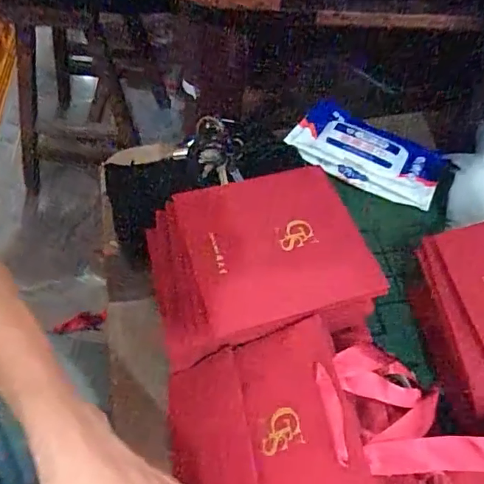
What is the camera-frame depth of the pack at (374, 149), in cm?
54.8
